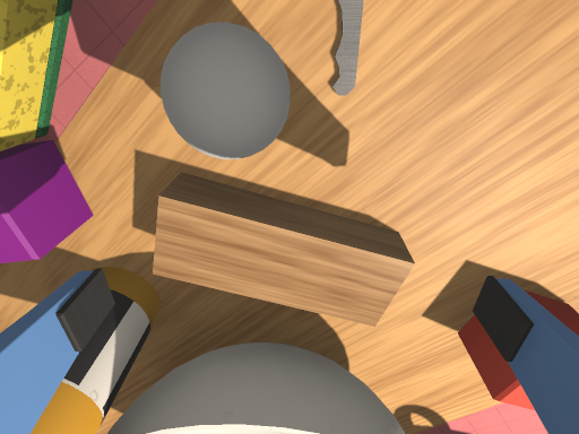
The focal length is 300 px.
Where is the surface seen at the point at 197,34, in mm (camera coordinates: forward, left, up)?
(80, 24, 48)

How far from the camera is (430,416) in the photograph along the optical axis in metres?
0.219

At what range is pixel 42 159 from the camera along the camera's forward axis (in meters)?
0.119

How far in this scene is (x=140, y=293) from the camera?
15.6 centimetres

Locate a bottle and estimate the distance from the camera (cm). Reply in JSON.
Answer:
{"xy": [103, 358], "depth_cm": 12.5}

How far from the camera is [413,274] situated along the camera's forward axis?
6.10 inches

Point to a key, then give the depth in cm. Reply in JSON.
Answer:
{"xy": [348, 45], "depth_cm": 10.3}

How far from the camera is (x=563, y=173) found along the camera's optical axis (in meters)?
0.126

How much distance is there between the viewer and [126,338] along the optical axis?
0.139 meters

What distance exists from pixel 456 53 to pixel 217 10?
0.274 feet

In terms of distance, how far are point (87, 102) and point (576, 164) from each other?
0.649 ft

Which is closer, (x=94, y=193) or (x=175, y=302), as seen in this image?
(x=94, y=193)

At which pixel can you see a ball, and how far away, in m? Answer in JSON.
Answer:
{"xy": [225, 90], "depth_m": 0.078}

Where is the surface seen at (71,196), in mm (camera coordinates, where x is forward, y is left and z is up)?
(131, 94, 9)

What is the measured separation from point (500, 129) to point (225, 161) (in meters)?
0.110

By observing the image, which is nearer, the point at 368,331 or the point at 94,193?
the point at 94,193

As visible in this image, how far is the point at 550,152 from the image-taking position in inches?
4.79

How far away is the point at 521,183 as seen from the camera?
129mm

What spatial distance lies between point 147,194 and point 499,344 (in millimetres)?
139

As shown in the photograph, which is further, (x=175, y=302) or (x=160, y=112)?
(x=175, y=302)

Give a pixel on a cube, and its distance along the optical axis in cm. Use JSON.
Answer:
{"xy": [36, 201], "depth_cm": 11.5}

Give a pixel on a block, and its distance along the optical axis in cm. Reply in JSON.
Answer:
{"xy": [277, 250], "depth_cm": 12.1}
